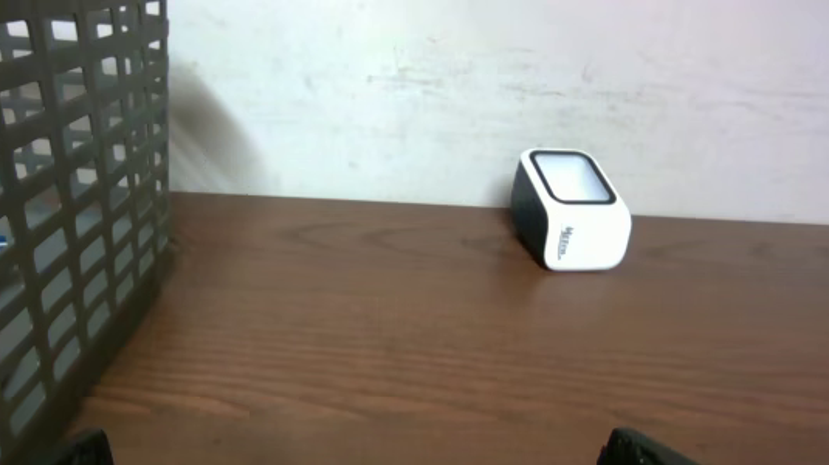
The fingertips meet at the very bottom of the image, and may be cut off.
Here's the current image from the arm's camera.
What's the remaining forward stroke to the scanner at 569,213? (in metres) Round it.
It's 0.38 metres.
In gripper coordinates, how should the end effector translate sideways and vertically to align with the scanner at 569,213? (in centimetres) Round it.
Shift 21 centimetres to the right and 8 centimetres down.
